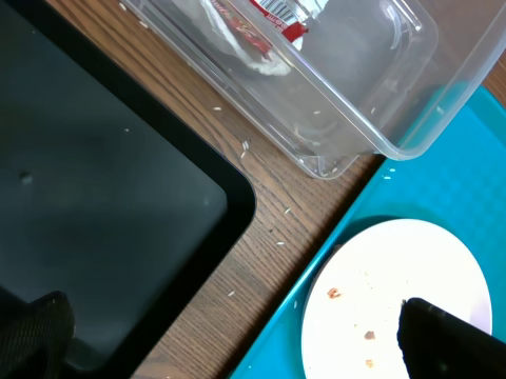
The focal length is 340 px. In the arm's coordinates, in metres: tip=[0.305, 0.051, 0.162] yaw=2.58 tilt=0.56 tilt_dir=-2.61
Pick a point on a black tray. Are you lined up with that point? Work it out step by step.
Black tray: pixel (71, 196)
Where the gripper would land: (173, 241)
Error right in the image ≈ -0.072 m
Error up in the image ≈ 0.033 m
Image right, in the arm's axes = (cos(yaw), sin(yaw)) = (cos(2.58), sin(2.58)) = (-0.846, 0.533)
Image up, in the arm's axes = (-sin(yaw), cos(yaw)) = (-0.533, -0.846)
Move = error right × image right + error up × image up = -0.072 × (-0.846, 0.533) + 0.033 × (-0.533, -0.846) = (0.043, -0.066) m
Target = tip + move = (0.305, 0.051) + (0.043, -0.066) = (0.348, -0.015) m
Distance to move = √(0.043² + (-0.066)²) = 0.079 m
Lined up (within 0.02 m)? 0.079 ≥ 0.02, so no
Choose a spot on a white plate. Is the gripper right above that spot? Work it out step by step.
White plate: pixel (406, 261)
Where the gripper would land: (173, 241)
Error right in the image ≈ 0.201 m
Error up in the image ≈ -0.021 m
Image right, in the arm's axes = (cos(yaw), sin(yaw)) = (cos(2.58), sin(2.58)) = (-0.846, 0.533)
Image up, in the arm's axes = (-sin(yaw), cos(yaw)) = (-0.533, -0.846)
Move = error right × image right + error up × image up = 0.201 × (-0.846, 0.533) + (-0.021) × (-0.533, -0.846) = (-0.159, 0.125) m
Target = tip + move = (0.305, 0.051) + (-0.159, 0.125) = (0.146, 0.176) m
Distance to move = √((-0.159)² + 0.125²) = 0.202 m
Lined up (within 0.02 m)? 0.202 ≥ 0.02, so no
